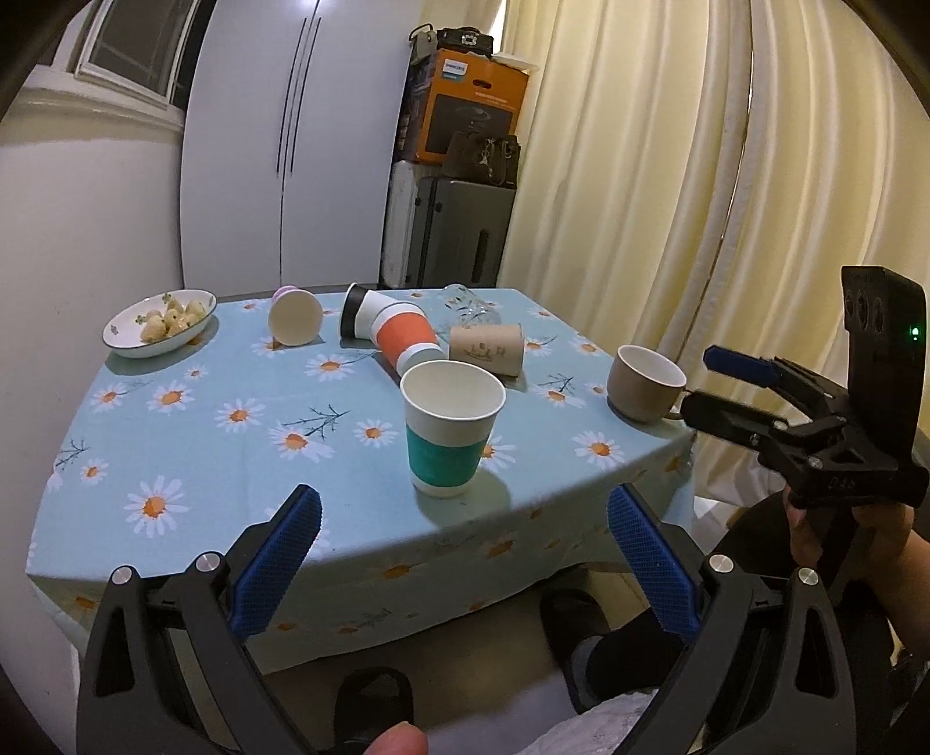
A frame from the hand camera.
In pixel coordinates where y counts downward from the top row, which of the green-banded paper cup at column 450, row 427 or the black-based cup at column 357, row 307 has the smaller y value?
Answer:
the black-based cup
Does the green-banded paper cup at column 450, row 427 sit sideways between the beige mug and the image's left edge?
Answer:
yes
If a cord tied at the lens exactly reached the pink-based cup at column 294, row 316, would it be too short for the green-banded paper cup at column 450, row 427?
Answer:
no
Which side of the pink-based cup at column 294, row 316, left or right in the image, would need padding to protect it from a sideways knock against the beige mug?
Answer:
right
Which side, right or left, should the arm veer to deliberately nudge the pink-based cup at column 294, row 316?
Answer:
left
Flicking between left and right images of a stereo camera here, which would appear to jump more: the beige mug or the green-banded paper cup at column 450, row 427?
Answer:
the green-banded paper cup
